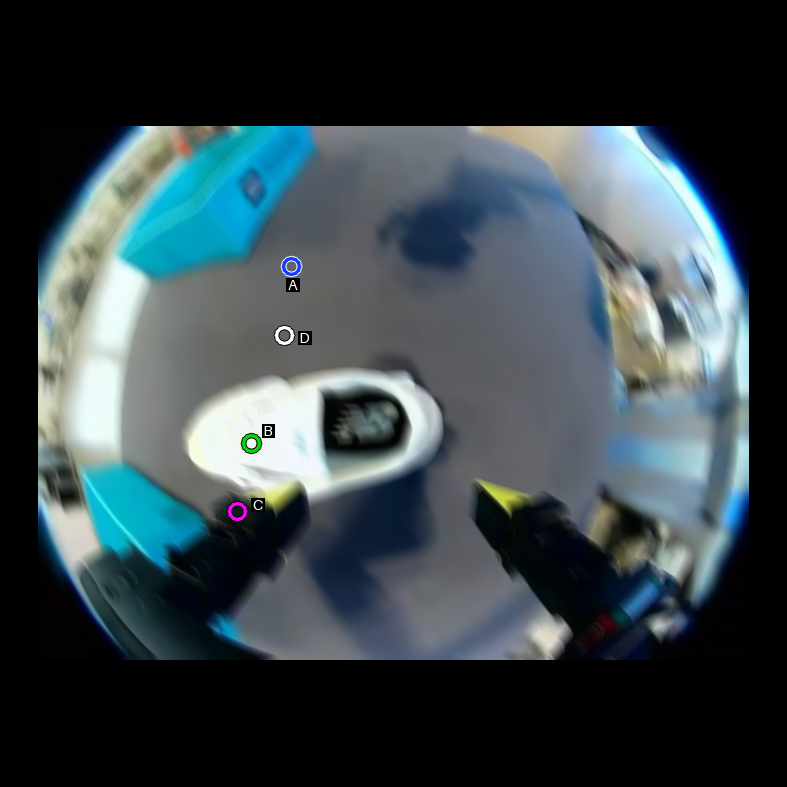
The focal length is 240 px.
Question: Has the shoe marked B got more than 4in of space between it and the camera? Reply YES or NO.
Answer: YES.

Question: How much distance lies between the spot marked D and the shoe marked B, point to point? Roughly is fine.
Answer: 6in.

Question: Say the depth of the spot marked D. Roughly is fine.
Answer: 10in.

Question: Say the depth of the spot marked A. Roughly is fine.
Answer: 10in.

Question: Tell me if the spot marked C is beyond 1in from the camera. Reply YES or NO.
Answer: YES.

